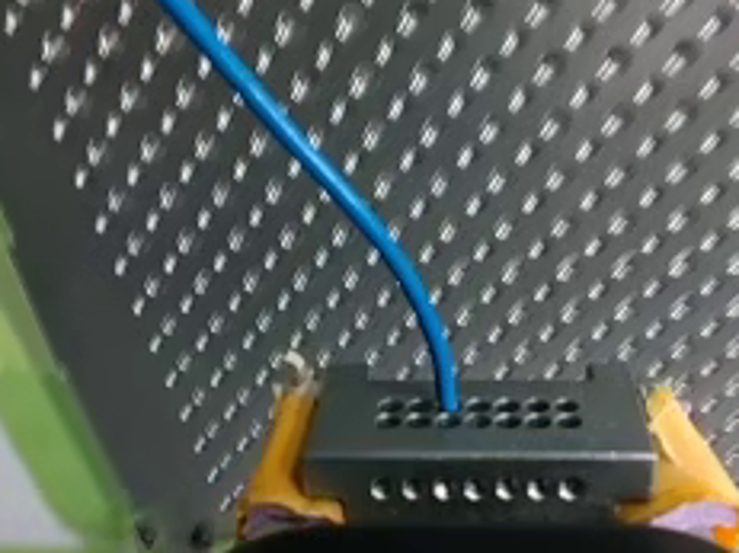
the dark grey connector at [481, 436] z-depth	11.4 centimeters
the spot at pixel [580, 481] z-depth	11.1 centimeters
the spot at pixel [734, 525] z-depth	11.2 centimeters
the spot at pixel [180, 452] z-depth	44.5 centimeters
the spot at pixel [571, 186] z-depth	32.3 centimeters
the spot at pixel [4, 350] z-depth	42.4 centimeters
